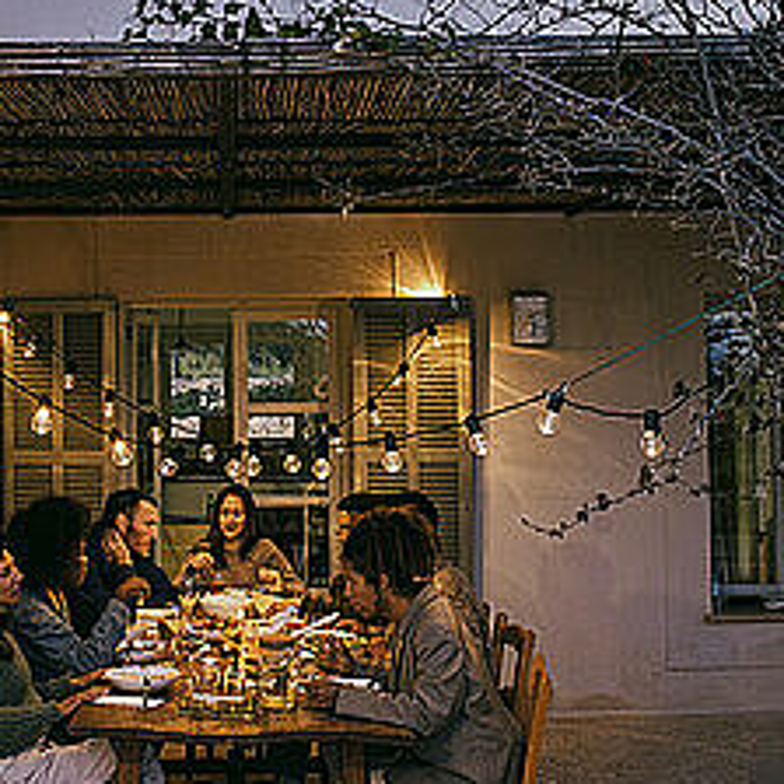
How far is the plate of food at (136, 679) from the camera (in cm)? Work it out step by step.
Edge pixels: (104, 680), (176, 680)
Physical span ≈ 25.5 cm
Span in pixels = 176 − 104 = 72 px
Focal length ≈ 1630 px
Depth = focal length × physical span / span in pixels = 1630 × 25.5 / 72 = 577.3 cm
